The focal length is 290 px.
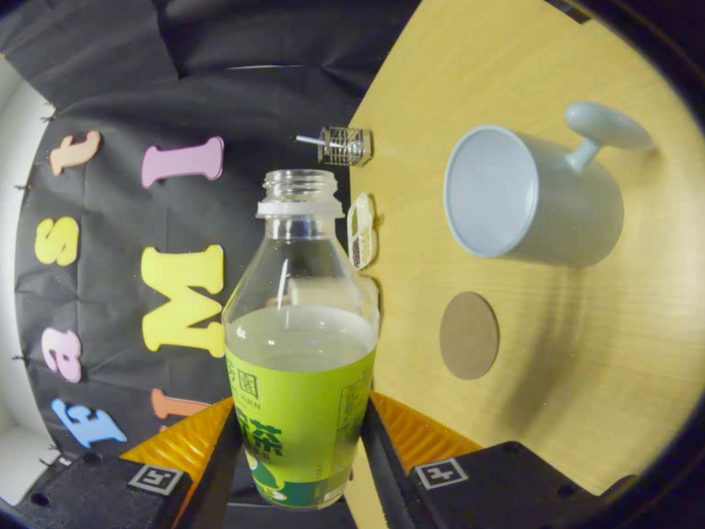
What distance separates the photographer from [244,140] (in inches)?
30.17

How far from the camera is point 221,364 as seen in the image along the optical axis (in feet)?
2.47

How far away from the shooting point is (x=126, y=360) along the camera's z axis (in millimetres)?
688

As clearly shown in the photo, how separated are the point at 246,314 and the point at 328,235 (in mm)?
43

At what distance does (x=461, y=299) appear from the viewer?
0.28 meters

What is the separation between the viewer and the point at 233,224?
770mm

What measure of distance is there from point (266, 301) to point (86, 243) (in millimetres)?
1015

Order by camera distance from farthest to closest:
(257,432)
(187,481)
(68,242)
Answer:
(68,242), (257,432), (187,481)

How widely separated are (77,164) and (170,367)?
90.7 cm

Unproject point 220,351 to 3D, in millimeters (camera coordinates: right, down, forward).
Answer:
(-376, 293, 756)

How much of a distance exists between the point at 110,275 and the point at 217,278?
0.38 meters

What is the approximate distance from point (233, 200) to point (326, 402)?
2.618 ft

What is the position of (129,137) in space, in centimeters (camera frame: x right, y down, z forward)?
(-71.2, -51.4, 67.9)

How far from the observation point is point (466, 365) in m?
0.26

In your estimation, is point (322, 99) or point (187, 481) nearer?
point (187, 481)

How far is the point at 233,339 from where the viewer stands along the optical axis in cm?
9.2

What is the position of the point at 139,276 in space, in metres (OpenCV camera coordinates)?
(-0.635, 0.039, 0.714)

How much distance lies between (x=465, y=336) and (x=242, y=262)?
66.5 centimetres

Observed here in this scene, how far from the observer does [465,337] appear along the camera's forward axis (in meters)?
0.27

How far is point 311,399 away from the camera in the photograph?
8.9cm

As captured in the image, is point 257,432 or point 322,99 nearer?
point 257,432

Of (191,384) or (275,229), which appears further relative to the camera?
(191,384)

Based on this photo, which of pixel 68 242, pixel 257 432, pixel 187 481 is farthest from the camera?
pixel 68 242
